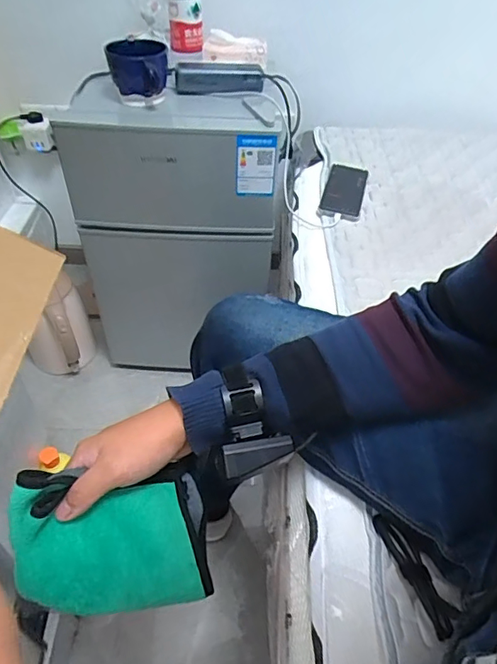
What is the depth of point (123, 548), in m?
0.414
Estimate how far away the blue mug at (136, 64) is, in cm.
82.7
